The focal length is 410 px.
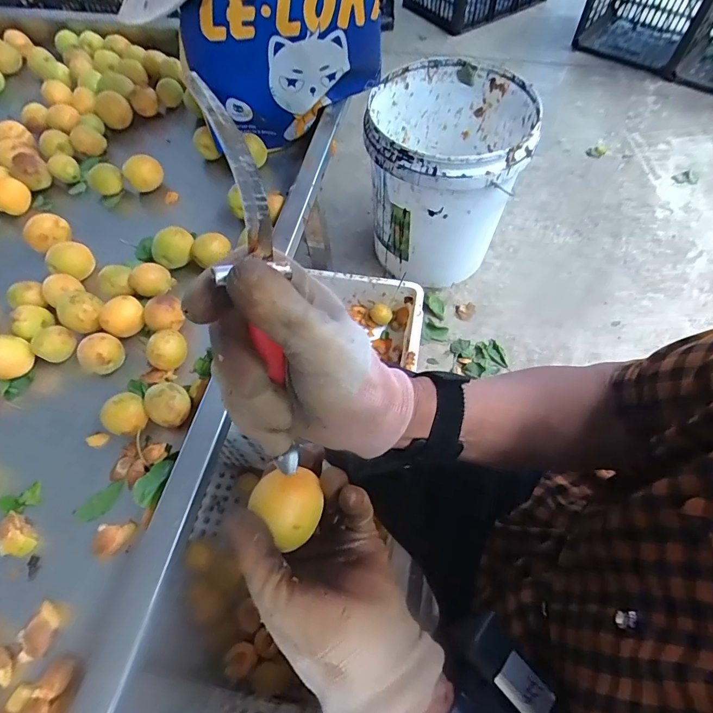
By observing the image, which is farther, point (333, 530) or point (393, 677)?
point (333, 530)

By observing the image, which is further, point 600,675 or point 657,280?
point 657,280

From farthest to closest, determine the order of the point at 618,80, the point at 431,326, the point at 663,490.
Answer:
the point at 618,80 > the point at 431,326 > the point at 663,490

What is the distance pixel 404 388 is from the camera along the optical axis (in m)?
0.228

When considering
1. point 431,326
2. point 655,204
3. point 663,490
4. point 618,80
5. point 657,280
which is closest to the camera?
point 663,490

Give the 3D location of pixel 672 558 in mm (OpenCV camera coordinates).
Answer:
(166, 106, 218)

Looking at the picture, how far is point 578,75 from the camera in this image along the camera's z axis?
5.577 feet

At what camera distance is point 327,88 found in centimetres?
53.0

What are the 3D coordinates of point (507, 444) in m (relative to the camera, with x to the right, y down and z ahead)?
(0.097, 0.056, 0.265)

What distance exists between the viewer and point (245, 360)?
199mm

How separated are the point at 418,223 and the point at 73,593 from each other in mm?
748

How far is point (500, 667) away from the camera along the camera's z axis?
229 mm

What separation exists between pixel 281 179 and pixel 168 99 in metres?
0.241

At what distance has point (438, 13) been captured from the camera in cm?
167.3

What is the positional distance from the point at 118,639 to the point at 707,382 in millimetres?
454

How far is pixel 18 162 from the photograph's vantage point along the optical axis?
1.823 ft

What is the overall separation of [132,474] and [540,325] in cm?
85.9

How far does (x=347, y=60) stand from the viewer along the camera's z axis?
50.5 cm

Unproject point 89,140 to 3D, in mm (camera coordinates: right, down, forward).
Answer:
(-398, -322, 616)

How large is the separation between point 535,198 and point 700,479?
1150mm

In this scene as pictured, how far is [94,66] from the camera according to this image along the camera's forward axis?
2.274ft

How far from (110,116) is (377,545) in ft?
2.393

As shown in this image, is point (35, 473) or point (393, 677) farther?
point (35, 473)
